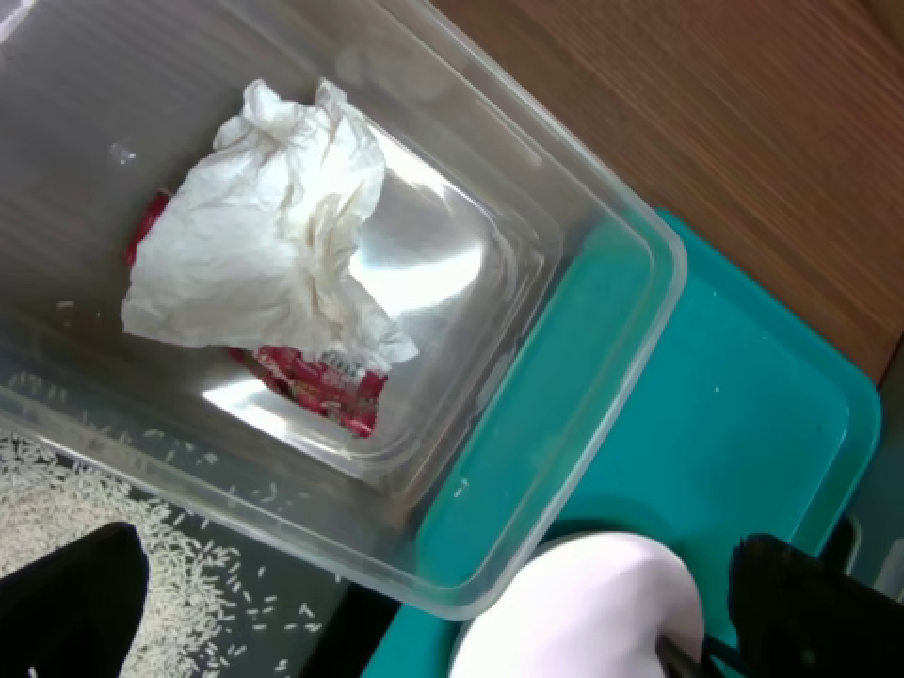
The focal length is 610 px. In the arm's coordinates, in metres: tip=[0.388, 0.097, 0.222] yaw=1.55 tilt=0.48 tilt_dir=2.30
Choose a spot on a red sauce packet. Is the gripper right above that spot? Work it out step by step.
Red sauce packet: at (328, 385)
Going straight down, the gripper lands at: (290, 362)
Gap right in the picture ≈ 0.017 m
Gap up in the picture ≈ -0.012 m
Picture right, in the arm's axes = (cos(yaw), sin(yaw)) = (cos(1.55), sin(1.55)) = (0.021, 1.000)
Picture up, in the arm's axes = (-sin(yaw), cos(yaw)) = (-1.000, 0.021)
Move = gap right · picture right + gap up · picture up = 0.017 · (0.021, 1.000) + (-0.012) · (-1.000, 0.021) = (0.012, 0.017) m
Goal = tip + move = (0.388, 0.097) + (0.012, 0.017) = (0.400, 0.114) m
Distance to move = √(0.012² + 0.017²) = 0.021 m
Lined up (within 0.02 m)? 0.021 ≥ 0.02, so no
